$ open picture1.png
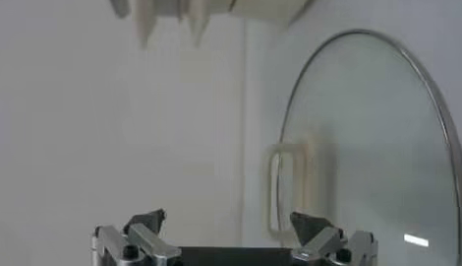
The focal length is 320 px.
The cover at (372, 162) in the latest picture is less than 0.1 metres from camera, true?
nope

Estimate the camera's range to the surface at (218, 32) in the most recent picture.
0.681 metres

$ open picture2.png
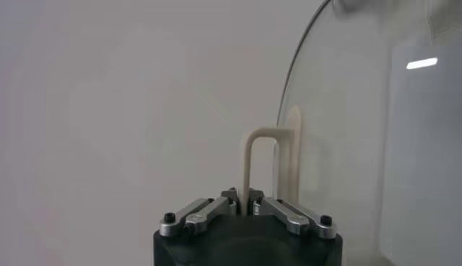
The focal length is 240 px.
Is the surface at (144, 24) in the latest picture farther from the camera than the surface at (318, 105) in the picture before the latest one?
yep

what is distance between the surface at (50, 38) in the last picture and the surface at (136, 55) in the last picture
0.227 metres

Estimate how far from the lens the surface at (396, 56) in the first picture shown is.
0.237 metres

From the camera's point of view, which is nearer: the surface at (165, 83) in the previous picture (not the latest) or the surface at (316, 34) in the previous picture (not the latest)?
the surface at (316, 34) in the previous picture (not the latest)

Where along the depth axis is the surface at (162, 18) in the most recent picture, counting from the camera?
0.572 metres

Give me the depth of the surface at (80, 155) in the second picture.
0.607 metres

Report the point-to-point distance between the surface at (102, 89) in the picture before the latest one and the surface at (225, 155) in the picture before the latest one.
0.283 metres

